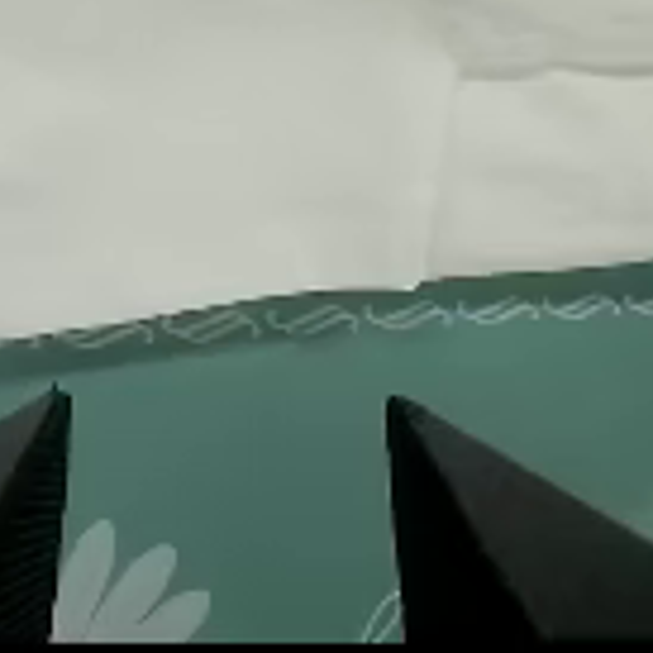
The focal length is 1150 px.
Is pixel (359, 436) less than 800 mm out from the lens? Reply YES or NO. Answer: YES.
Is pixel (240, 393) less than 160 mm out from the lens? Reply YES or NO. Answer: NO.
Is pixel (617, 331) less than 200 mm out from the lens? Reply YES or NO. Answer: NO.
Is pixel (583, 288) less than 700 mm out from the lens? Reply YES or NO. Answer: YES.
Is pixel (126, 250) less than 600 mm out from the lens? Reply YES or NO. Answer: YES.
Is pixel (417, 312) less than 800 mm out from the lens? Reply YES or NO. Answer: YES.
